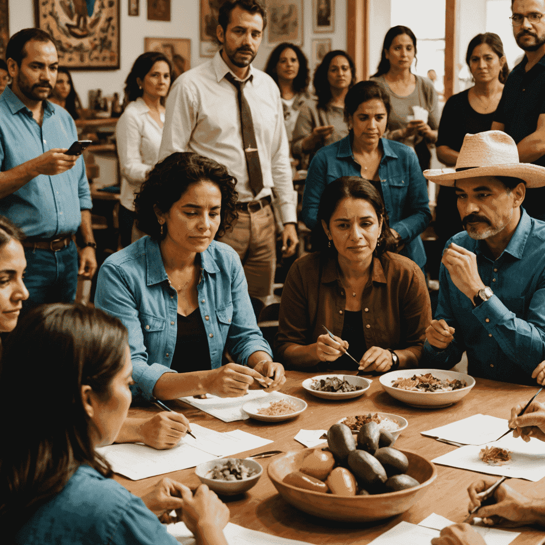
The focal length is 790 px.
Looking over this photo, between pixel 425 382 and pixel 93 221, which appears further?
pixel 93 221

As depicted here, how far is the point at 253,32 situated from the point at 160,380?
7.16 feet

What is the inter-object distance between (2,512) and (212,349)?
150 centimetres

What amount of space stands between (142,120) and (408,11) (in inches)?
178

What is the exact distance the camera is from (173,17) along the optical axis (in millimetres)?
8168

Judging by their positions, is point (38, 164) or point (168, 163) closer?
point (168, 163)

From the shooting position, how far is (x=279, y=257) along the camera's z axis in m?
5.17

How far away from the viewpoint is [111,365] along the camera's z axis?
1.23m

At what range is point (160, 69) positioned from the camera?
4935mm

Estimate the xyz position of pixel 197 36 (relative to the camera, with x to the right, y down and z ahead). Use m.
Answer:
(-0.80, -2.51, 8.41)

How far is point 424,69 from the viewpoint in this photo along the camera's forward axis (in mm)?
8213

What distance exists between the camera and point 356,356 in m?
2.86

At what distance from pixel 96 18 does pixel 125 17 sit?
1.19ft

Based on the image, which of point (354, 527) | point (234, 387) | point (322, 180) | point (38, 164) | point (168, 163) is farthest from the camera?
point (322, 180)

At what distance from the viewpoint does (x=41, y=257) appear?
3.44m

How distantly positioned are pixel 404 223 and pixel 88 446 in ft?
9.16

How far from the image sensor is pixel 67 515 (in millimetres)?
1122

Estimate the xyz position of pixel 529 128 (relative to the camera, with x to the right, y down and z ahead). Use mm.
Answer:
(1159, -648, 3579)

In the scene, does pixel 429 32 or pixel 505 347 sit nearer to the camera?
pixel 505 347

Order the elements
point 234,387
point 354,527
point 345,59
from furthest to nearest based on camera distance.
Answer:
point 345,59
point 234,387
point 354,527

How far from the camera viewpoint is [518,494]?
1.54m

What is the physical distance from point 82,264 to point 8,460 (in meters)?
2.70

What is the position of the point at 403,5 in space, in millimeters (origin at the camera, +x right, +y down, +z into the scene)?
(1383, -2826, 8392)
